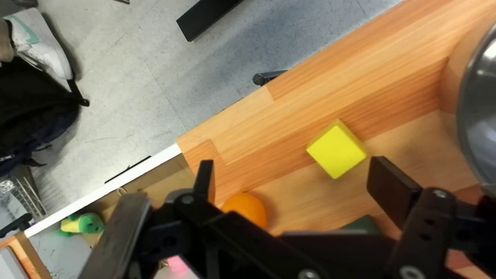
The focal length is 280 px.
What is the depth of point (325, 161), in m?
0.199
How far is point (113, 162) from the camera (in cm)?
106.5
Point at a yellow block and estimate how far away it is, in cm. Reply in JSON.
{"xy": [336, 151], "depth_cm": 19.5}
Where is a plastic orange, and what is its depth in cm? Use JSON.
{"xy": [248, 207], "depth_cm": 23.6}
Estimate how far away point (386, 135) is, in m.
0.206
